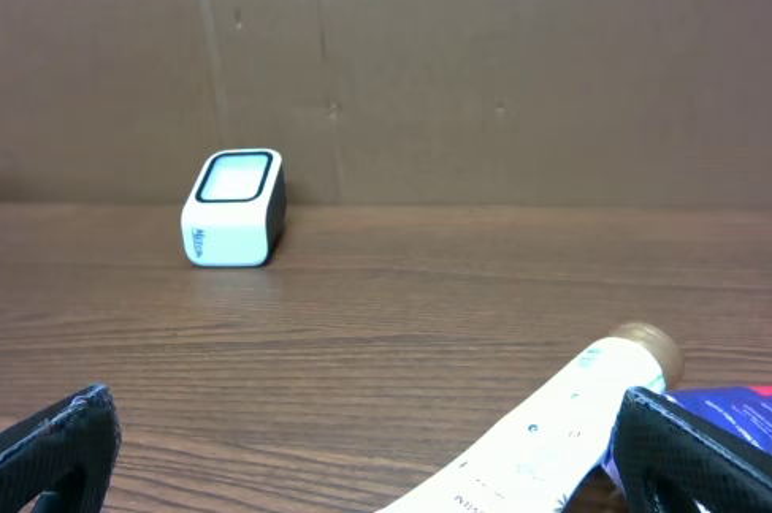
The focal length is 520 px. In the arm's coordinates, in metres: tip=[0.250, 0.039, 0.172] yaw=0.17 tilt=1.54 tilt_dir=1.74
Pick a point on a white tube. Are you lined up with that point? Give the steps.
White tube: at (517, 474)
Spot straight below the gripper: below the image
Offset right in the image ≈ 0.063 m
Offset up in the image ≈ 0.098 m
Image right, in the arm's axes = (cos(yaw), sin(yaw)) = (cos(0.17), sin(0.17)) = (0.986, 0.169)
Image up, in the arm's axes = (-sin(yaw), cos(yaw)) = (-0.169, 0.986)
Move = offset right × image right + offset up × image up = 0.063 × (0.986, 0.169) + 0.098 × (-0.169, 0.986) = (0.046, 0.107) m
Goal = tip + move = (0.250, 0.039) + (0.046, 0.107) = (0.296, 0.146) m
Length of the move = √(0.046² + 0.107²) = 0.116 m
Lined up (within 0.02 m)? 0.116 ≥ 0.02, so no
